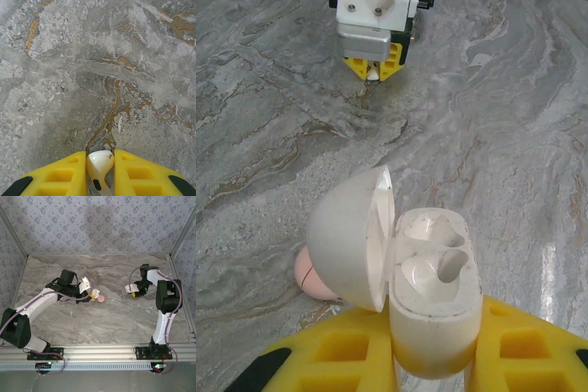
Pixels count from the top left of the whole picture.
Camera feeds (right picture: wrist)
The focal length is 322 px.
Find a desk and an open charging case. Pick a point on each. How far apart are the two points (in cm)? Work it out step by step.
Desk: at (554, 163), depth ≈ 33.9 cm
Open charging case: at (436, 310), depth ≈ 6.1 cm
Offset across the image ≈ 14.5 cm
Depth offset = 33.9 - 6.1 = 27.8 cm
Total distance = √(offset across the image² + depth offset²) = √(14.5² + 27.8²) = 31.4 cm
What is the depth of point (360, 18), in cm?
24.3
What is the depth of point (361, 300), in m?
0.066
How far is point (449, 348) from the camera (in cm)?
6.3
